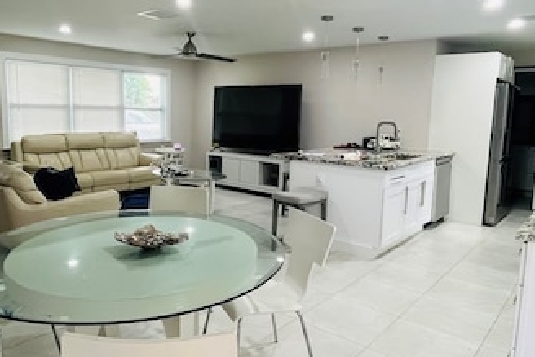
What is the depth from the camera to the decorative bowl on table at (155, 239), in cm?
186.1
